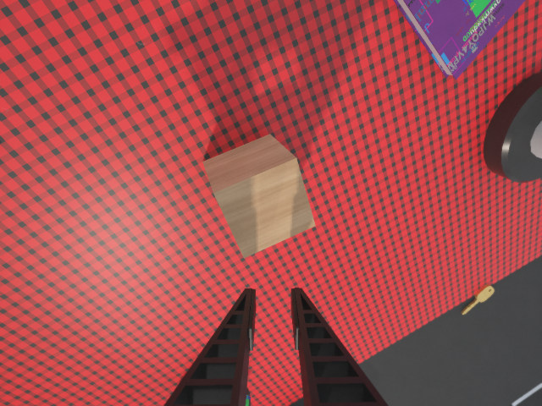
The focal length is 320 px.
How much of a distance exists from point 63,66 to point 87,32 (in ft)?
0.07

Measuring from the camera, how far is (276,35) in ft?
0.59

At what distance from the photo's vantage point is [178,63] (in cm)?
17.3

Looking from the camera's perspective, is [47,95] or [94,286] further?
[94,286]

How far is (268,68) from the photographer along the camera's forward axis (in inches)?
7.40

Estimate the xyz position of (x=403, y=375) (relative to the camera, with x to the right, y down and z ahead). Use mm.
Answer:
(171, 222, 412)

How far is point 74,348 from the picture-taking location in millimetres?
237

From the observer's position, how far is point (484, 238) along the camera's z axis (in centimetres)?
32.8

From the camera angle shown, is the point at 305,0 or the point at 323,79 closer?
the point at 305,0

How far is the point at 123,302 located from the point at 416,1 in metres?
0.27

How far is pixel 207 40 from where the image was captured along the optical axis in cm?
17.2

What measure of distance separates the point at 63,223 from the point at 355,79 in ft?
0.67

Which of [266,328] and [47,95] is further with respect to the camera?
[266,328]

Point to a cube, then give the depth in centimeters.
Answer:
(260,194), 17.1 centimeters

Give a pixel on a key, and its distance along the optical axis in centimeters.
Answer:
(479, 297), 37.2 centimeters

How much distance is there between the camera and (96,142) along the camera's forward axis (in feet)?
0.58

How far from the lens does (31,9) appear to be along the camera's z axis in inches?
5.72

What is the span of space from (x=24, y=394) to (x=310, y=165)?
275 millimetres

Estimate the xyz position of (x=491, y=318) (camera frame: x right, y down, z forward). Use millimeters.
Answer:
(286, 150, 414)
